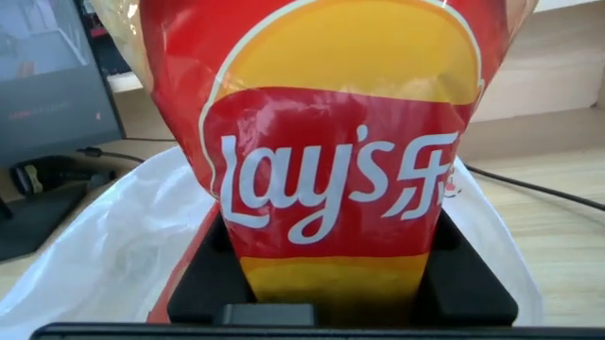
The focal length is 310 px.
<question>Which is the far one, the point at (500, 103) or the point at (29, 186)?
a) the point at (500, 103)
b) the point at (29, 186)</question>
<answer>b</answer>
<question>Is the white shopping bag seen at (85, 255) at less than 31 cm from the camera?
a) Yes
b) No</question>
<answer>a</answer>
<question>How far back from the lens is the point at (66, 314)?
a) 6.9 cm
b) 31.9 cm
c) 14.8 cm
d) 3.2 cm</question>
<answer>c</answer>
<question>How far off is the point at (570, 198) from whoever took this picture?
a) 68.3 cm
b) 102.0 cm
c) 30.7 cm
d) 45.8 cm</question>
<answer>c</answer>
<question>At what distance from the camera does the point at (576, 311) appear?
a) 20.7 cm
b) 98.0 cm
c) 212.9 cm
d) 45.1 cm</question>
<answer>a</answer>
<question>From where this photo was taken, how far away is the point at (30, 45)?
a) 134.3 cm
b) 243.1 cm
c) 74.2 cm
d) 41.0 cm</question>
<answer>d</answer>
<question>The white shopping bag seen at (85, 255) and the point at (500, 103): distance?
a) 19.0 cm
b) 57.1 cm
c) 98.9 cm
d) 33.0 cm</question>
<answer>b</answer>
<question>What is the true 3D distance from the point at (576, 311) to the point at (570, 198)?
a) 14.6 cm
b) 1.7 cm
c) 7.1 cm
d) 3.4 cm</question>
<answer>a</answer>
